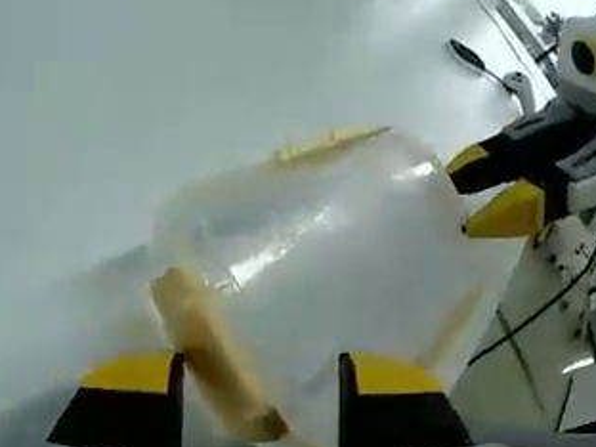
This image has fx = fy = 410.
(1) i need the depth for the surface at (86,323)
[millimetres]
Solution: 157 mm
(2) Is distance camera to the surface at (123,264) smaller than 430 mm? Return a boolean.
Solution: True
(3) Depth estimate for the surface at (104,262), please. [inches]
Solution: 6.8 in
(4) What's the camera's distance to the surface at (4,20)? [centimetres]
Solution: 17.6 cm
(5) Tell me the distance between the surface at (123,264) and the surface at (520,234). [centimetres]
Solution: 20.6 cm
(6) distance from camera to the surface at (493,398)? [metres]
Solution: 1.588 m
